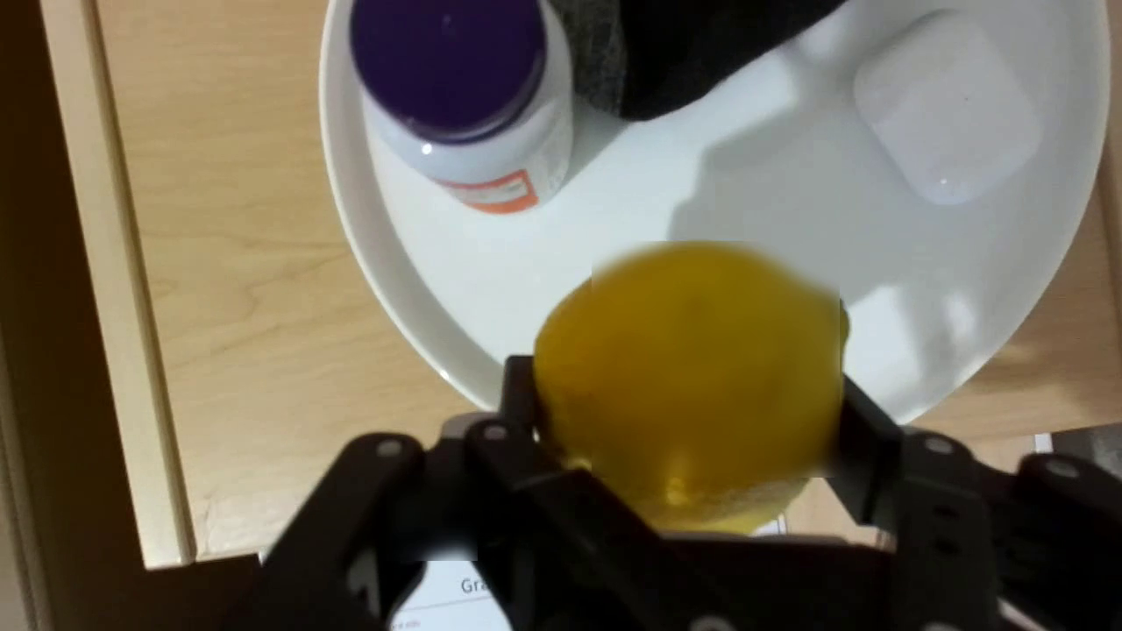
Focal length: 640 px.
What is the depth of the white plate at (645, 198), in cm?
22.3
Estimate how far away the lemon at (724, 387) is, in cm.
14.1
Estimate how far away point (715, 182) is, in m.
0.237
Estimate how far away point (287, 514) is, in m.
0.250
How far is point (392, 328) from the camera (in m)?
0.243
